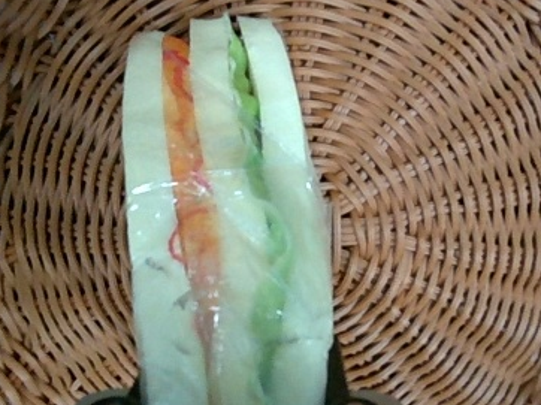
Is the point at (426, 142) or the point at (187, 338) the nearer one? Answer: The point at (187, 338).
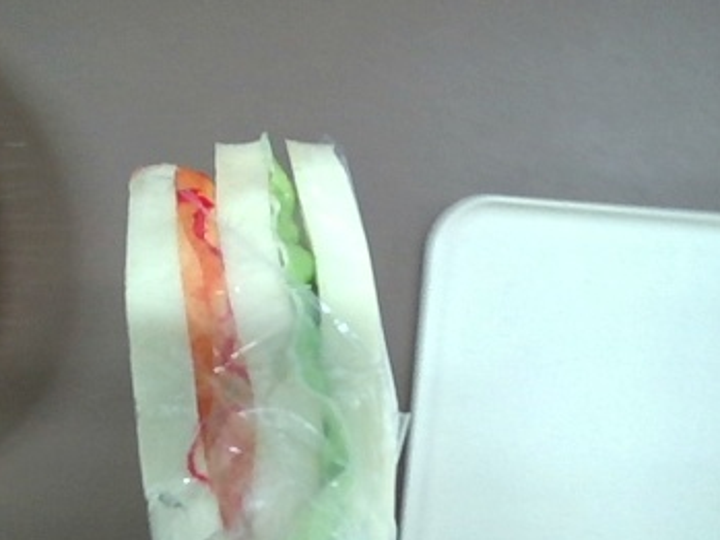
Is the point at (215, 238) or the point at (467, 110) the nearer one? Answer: The point at (215, 238).
